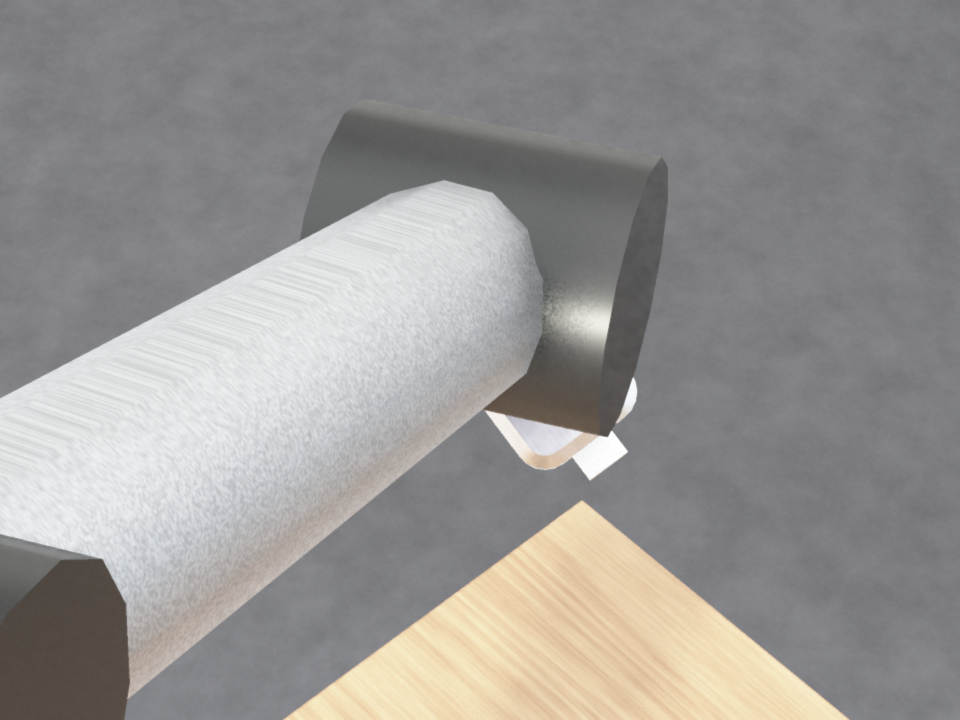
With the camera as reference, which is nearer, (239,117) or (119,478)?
(119,478)

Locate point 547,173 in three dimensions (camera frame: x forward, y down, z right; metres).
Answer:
(0.575, -0.049, 0.018)

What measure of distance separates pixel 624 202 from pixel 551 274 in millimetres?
27

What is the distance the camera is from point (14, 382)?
2.460 metres

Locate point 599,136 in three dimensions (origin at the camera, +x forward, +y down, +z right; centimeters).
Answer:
(274.0, -28.0, 15.0)

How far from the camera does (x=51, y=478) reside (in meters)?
0.376

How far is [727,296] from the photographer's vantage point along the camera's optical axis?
2.549 meters

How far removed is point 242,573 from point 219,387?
37 mm

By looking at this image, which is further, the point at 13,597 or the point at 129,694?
the point at 129,694

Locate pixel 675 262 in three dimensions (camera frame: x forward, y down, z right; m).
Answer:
(2.587, -0.115, 0.231)

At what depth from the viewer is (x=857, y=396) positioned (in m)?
2.442

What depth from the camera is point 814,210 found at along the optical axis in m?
2.647

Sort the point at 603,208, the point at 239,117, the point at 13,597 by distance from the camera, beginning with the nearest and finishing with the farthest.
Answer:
the point at 13,597 < the point at 603,208 < the point at 239,117

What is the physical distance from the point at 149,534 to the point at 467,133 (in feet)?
0.750

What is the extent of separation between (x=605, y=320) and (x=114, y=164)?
2.212 meters

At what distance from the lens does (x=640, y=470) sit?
237.0 cm

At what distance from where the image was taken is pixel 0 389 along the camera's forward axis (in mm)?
2452

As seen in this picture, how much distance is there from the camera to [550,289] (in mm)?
563

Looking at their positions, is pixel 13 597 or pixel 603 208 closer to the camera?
pixel 13 597

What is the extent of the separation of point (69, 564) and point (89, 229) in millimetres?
2345

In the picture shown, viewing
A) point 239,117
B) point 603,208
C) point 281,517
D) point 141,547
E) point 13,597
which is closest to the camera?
point 13,597

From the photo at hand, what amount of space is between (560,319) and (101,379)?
17.6cm

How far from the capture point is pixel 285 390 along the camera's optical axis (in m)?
0.441
